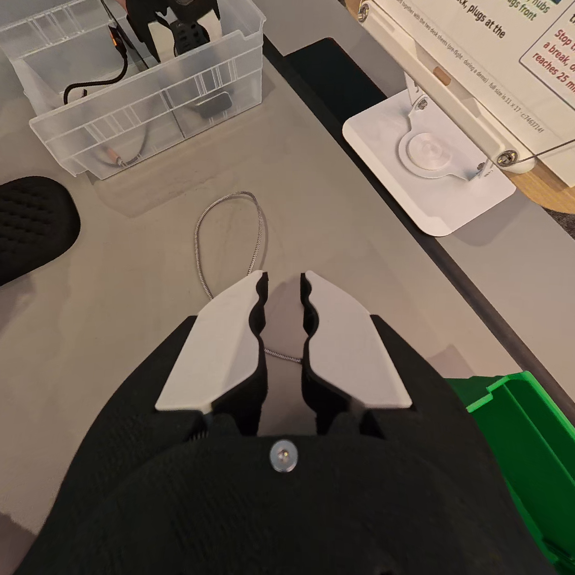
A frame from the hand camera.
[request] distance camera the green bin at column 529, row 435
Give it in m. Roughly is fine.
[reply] 0.20 metres
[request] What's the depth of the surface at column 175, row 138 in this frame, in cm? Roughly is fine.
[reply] 35 centimetres
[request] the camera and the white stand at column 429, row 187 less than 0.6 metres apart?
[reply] yes
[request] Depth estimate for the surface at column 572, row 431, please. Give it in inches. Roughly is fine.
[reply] 7 inches
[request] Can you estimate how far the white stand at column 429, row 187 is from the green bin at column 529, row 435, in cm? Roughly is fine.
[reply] 30 centimetres
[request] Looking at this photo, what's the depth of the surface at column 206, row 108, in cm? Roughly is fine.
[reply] 33 centimetres
